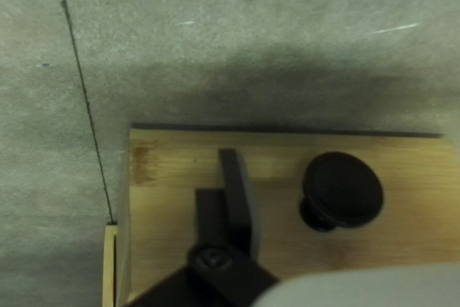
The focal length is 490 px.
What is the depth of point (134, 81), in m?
0.188
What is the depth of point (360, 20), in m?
0.166
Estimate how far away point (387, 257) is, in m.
0.190
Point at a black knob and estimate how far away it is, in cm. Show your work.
Position in the image: (342, 202)
Edge pixels: (334, 152), (344, 227)
Span in the image = sqrt((344 - 334)**2 + (227 - 152)**2) = 76 px
Actual span ~ 3.0 cm
Depth = focal length * actual span / span in the image = 490 * 3.0 / 76 = 19.3 cm
